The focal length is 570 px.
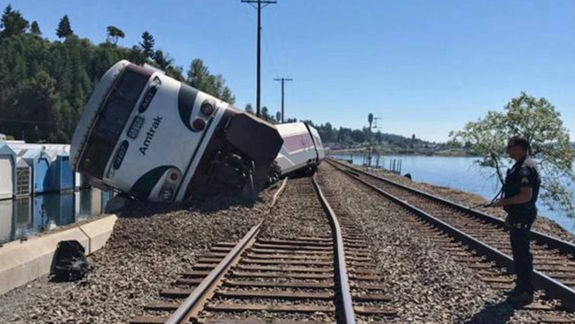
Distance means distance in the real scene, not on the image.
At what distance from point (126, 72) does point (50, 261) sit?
6.77 metres

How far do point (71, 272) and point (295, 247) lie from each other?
12.0 feet

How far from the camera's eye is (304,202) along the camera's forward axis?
17180 millimetres

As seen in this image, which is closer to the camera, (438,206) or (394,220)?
(394,220)

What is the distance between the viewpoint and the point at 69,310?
234 inches

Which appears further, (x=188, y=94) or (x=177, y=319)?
(x=188, y=94)

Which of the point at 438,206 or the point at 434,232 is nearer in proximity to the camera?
the point at 434,232

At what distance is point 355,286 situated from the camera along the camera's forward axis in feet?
22.7

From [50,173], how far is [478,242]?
164 ft

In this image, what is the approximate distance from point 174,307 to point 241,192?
29.1 feet

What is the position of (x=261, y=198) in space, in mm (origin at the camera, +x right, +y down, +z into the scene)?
(-717, 1020, 15888)

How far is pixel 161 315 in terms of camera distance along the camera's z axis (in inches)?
226

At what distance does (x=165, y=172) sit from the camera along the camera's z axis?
1363 centimetres

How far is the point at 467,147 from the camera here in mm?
47201

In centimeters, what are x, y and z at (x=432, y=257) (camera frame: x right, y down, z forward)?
(230, 151, 898)

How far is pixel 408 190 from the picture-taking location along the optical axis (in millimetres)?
24811

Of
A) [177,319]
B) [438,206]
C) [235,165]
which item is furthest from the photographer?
[438,206]

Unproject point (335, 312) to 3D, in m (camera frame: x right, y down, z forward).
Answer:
(0.50, 1.55, 5.87)

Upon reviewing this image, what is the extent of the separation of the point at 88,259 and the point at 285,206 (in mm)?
7633

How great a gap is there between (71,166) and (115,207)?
1.54m

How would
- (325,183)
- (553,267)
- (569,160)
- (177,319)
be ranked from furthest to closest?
(569,160), (325,183), (553,267), (177,319)

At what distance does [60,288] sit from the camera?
23.1ft

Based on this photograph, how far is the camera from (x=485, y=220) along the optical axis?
14.0m
